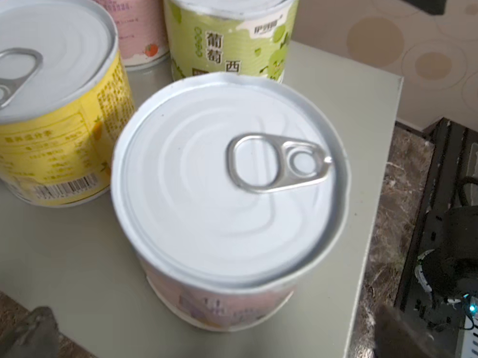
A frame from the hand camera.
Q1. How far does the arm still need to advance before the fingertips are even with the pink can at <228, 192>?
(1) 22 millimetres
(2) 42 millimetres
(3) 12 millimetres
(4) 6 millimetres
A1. 1

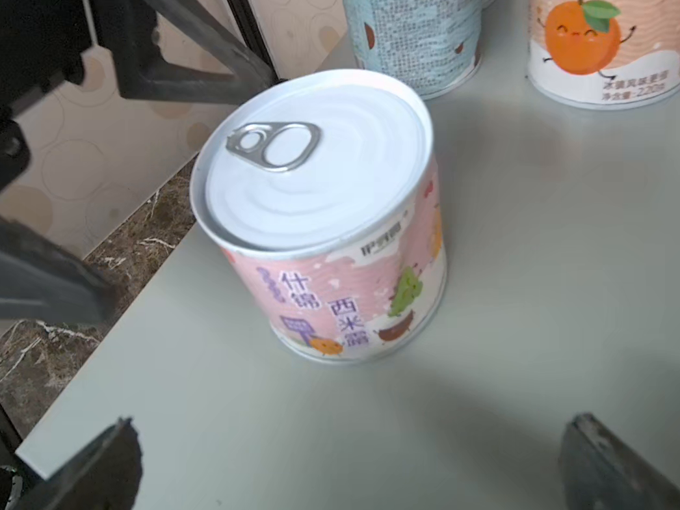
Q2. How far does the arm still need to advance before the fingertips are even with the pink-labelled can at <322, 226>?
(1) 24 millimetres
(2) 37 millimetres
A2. 2

